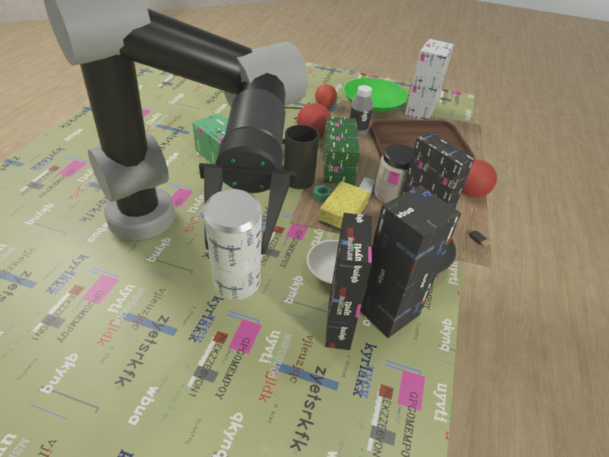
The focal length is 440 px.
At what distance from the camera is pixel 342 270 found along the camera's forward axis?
1.678 feet

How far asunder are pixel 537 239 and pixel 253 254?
1.843m

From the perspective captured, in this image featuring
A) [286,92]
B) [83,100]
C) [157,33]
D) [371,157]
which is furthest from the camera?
[83,100]

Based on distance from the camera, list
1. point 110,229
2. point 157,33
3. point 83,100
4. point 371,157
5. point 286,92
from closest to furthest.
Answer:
point 157,33, point 286,92, point 110,229, point 371,157, point 83,100

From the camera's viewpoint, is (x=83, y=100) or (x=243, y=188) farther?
(x=83, y=100)

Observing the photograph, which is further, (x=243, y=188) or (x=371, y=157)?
(x=371, y=157)

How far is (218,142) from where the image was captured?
2.822ft

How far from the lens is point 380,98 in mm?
1180

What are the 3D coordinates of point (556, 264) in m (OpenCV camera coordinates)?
(1.040, 0.149, 1.833)

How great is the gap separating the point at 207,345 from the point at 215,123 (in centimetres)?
47.9

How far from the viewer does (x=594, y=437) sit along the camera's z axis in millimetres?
1315

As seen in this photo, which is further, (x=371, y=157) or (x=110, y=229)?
(x=371, y=157)

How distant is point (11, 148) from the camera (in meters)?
2.169

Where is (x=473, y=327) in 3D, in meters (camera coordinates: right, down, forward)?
(0.600, 0.350, 1.577)

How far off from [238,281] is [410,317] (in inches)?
12.02

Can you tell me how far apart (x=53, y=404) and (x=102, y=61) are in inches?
16.66

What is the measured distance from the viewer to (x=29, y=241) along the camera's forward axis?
0.733 metres

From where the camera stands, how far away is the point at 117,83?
1.870ft

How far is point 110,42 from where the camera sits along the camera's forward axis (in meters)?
0.520

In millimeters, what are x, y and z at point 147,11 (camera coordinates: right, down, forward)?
(-187, -258, 526)

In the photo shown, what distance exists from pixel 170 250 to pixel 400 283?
15.26 inches

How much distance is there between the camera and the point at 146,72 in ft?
3.977

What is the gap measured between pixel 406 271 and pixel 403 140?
0.561 metres
